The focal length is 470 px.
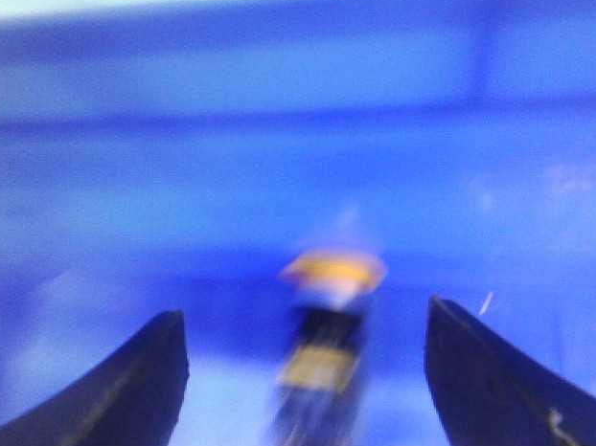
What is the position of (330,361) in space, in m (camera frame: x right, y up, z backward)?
(0.011, -0.049, -0.168)

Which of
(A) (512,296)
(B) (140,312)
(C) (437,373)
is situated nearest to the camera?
(C) (437,373)

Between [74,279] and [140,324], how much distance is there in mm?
44

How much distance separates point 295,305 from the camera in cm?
20.4

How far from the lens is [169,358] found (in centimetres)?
10.4

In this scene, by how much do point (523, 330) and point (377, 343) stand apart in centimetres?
5.7

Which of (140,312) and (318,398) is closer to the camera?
(318,398)

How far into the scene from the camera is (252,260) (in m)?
0.22

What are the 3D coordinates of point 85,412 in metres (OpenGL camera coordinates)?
(-0.033, -0.029, -0.074)

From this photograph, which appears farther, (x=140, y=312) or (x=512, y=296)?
(x=140, y=312)

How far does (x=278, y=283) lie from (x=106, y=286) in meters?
0.09

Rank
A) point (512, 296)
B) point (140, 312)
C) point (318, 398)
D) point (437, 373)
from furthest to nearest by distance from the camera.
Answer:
point (140, 312), point (512, 296), point (318, 398), point (437, 373)

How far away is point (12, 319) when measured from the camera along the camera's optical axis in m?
0.22

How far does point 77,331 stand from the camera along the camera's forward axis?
22.7cm

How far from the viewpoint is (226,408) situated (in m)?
0.20

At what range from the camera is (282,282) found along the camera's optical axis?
8.32 inches

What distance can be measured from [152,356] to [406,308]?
0.410 ft

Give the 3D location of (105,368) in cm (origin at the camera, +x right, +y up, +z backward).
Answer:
(-3.5, -2.7, -8.7)

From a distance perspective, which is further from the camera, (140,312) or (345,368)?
(140,312)

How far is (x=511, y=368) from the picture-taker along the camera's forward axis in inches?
3.24

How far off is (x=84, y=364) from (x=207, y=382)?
0.200 ft

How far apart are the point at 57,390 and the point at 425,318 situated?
169 mm

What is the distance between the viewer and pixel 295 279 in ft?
0.68
